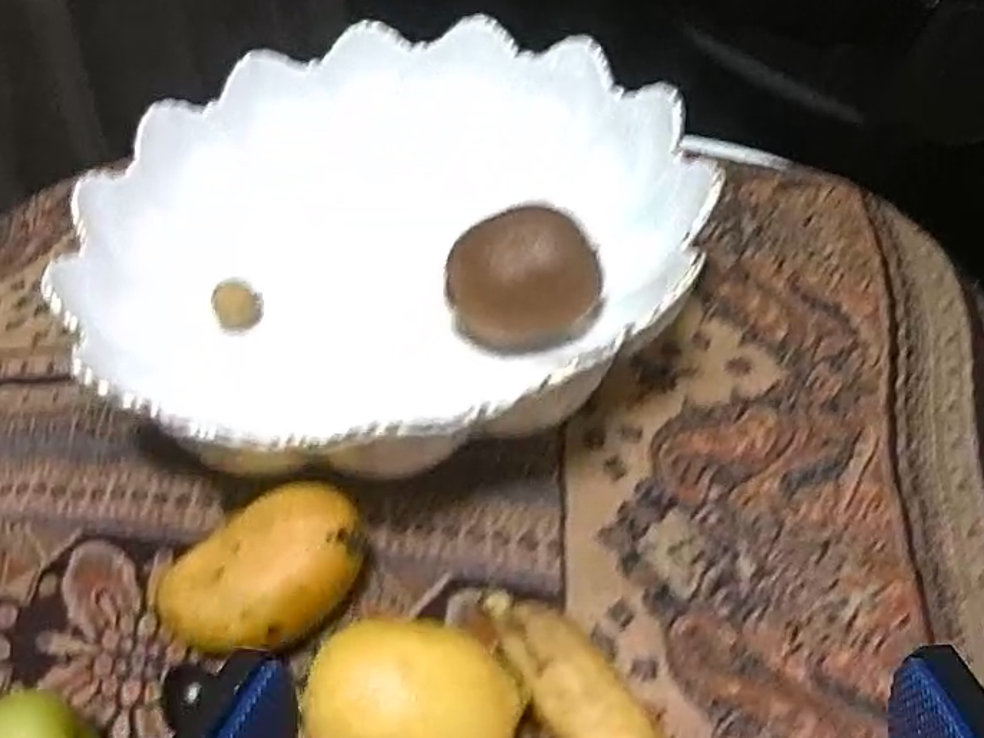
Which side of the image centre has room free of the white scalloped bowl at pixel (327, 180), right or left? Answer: right
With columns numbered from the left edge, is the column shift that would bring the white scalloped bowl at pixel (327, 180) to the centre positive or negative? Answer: positive
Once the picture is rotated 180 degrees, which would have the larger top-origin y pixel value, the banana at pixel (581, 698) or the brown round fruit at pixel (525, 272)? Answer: the brown round fruit
